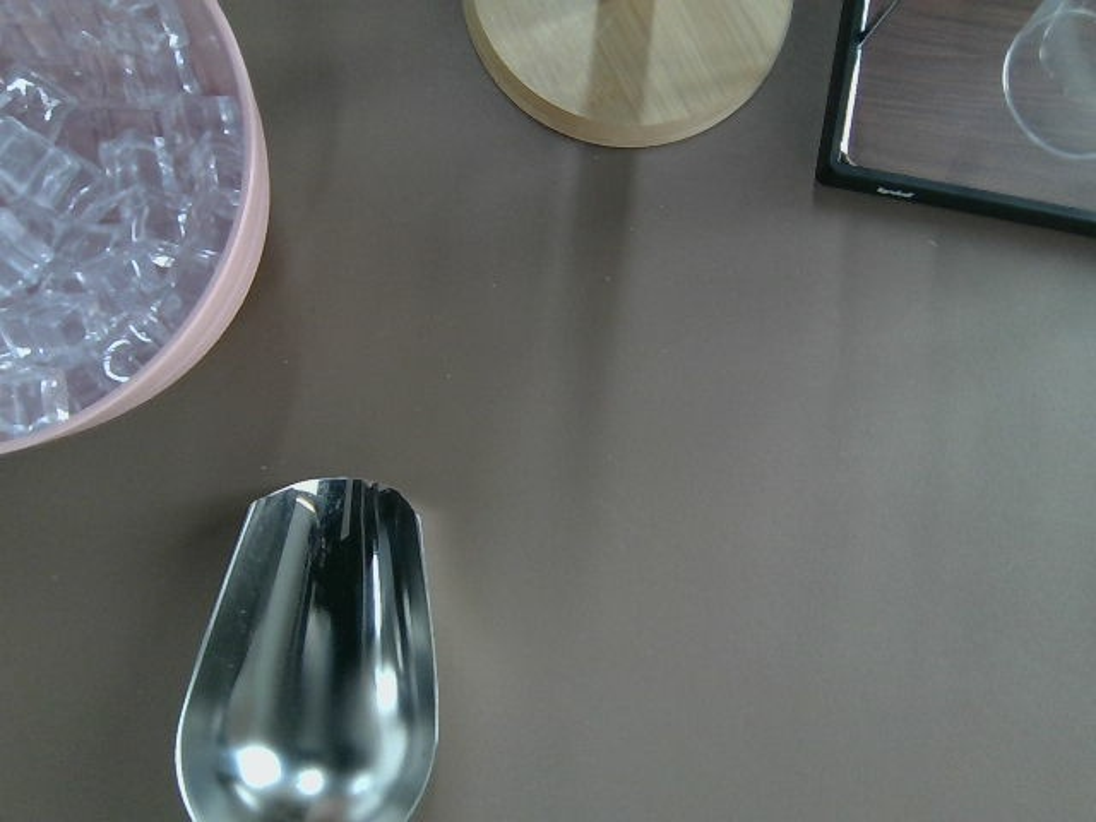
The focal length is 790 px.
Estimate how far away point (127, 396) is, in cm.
25.4
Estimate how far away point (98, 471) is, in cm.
33.9
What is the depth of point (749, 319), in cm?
35.2
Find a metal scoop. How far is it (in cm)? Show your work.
Location: (310, 709)
Edge pixels: (201, 649), (432, 649)
Span in pixels = 432 - 201 = 231 px
Physical span ≈ 8.8 cm
Depth = focal length · physical span / span in pixels = 790 · 8.8 / 231 = 30.1 cm
